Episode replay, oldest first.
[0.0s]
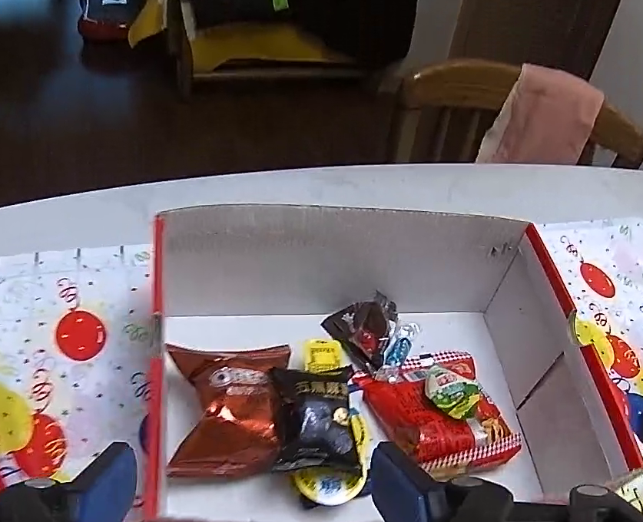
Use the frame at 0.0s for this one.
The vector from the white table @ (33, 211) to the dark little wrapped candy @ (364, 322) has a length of 32.8 centimeters.
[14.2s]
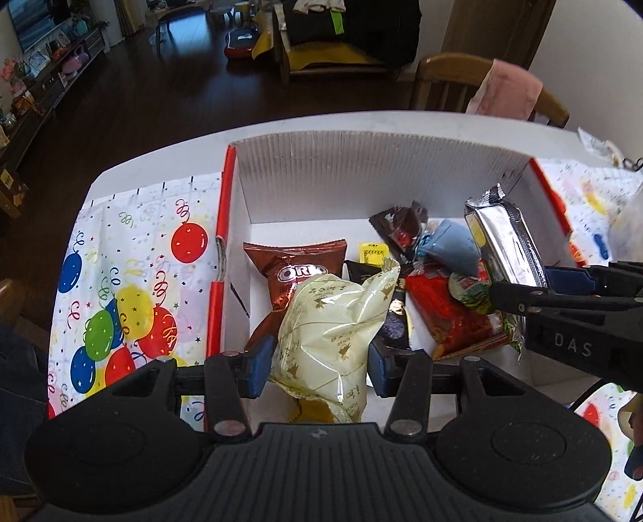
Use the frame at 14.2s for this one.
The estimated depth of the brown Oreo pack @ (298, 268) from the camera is 22.4 centimeters.
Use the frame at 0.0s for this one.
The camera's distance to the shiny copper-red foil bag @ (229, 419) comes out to 33.7 centimeters.
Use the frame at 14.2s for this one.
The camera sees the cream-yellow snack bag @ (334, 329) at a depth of 12.4 centimeters.
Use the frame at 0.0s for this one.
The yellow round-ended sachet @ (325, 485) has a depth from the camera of 33.8 centimeters.
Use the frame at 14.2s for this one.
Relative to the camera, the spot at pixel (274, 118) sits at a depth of 150.5 centimeters.
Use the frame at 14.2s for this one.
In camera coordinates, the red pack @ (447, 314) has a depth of 23.3 centimeters.
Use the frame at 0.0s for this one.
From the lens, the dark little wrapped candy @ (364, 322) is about 42.4 centimeters away.
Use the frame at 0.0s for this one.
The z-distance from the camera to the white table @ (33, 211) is 50.0 centimeters.
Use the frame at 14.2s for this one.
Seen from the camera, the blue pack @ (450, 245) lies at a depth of 25.8 centimeters.
